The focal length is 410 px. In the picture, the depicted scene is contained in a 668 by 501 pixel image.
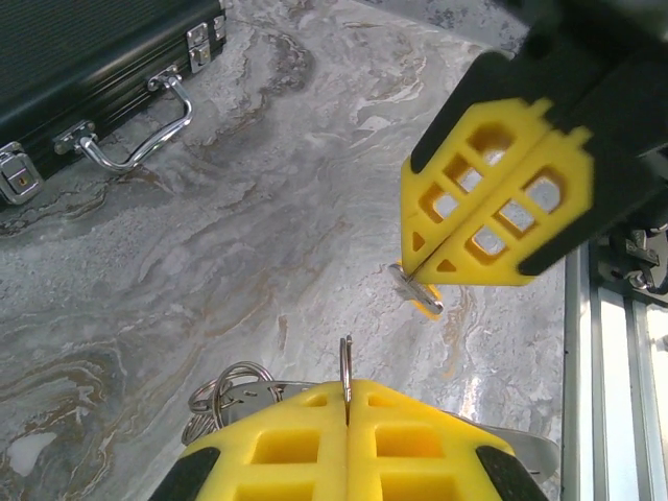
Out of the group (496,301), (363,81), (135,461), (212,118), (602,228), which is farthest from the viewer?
(363,81)

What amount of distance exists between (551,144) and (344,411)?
0.08 metres

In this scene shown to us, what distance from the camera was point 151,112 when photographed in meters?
0.36

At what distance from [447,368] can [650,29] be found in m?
0.23

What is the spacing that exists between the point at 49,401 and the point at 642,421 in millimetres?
379

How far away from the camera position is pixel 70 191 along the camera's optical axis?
0.31 metres

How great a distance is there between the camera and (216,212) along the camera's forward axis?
0.32 metres

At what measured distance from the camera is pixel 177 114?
369 mm

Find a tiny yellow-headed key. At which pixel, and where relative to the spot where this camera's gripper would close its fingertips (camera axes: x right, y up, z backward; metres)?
(414,292), offset (0.024, 0.021, -0.046)

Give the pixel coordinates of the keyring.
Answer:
(346,367)

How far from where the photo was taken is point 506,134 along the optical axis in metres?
0.11

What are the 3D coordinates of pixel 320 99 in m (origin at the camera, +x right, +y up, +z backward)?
(-0.018, 0.154, -0.414)

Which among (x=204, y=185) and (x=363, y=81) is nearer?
(x=204, y=185)

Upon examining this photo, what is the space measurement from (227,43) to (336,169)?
0.21 meters

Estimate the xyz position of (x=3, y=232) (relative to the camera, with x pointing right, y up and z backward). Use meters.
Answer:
(-0.231, 0.013, -0.278)

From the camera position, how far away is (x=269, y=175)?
34.7 centimetres

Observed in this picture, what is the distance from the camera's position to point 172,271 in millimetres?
284

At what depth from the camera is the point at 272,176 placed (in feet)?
1.14

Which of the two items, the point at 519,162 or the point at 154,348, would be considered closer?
the point at 519,162
